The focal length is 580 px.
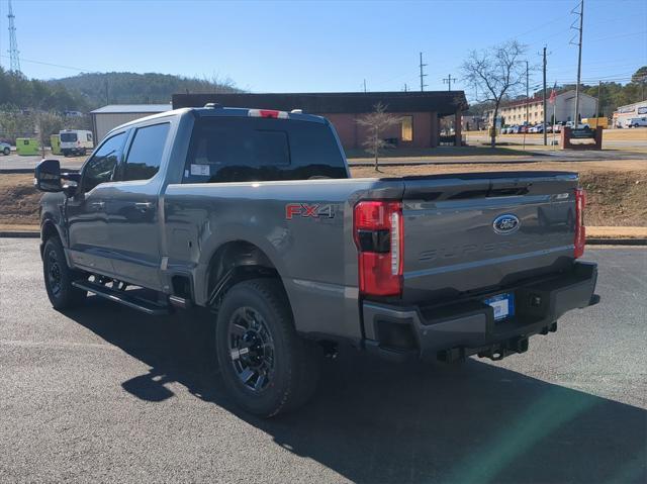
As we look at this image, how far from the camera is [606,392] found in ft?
14.4

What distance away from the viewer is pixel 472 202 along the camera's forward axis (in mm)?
3467

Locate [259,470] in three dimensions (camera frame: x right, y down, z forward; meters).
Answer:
(-0.37, 1.31, 3.34)

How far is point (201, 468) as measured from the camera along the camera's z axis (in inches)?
132

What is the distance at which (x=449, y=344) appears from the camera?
323 centimetres

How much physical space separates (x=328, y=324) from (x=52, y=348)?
346 centimetres

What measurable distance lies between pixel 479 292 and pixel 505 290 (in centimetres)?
23

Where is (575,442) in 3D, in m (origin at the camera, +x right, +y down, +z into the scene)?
(1.58, 1.25, 3.64)

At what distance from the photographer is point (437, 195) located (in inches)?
129

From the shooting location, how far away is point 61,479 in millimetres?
3264

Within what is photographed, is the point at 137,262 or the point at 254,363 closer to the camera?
the point at 254,363

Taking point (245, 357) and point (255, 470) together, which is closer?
point (255, 470)

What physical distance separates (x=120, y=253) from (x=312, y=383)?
260 cm

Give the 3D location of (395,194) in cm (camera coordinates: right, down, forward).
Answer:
(38, -25, 309)

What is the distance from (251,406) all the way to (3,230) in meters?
13.3

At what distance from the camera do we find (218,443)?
12.0 ft

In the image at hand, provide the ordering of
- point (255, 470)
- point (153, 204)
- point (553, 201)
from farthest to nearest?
point (153, 204)
point (553, 201)
point (255, 470)

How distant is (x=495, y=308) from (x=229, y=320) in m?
1.84

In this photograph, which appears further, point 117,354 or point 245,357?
point 117,354

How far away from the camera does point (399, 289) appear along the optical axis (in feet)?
10.4

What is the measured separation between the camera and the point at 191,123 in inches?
191

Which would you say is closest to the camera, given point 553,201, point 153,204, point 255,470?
point 255,470

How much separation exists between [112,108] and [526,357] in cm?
6387
